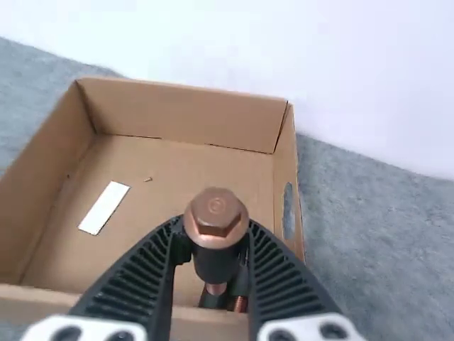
<question>What's the span of the white label located at [106, 208] along its longest direction?</question>
<answer>0.051 m</answer>
<question>Say the depth of the white label located at [106, 208].</question>
<answer>0.270 m</answer>
